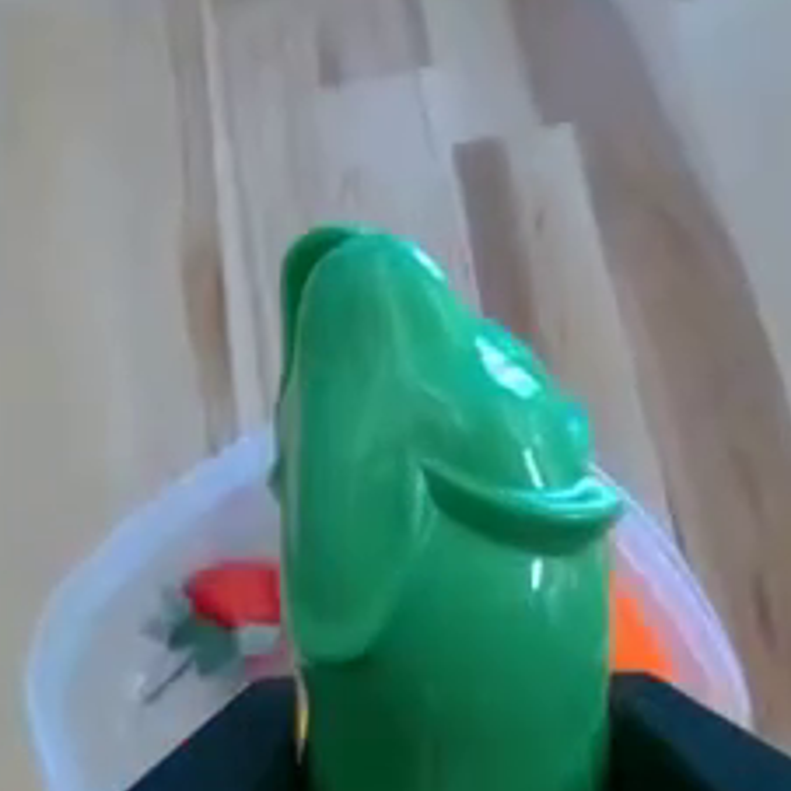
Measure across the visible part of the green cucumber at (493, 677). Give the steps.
Real size ≈ 2.5 cm
Edge pixels: (295, 677), (607, 677)
Size in the image = 607 - 295 = 312 px
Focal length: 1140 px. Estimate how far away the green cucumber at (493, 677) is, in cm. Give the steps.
Distance = focal length · real size / size in the image = 1140 · 2.5 / 312 = 9.1 cm
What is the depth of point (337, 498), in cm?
9.0
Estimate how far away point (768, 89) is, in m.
0.398
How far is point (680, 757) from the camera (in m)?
0.086
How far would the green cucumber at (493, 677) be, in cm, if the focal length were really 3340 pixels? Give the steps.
Distance = focal length · real size / size in the image = 3340 · 2.5 / 312 = 26.8 cm
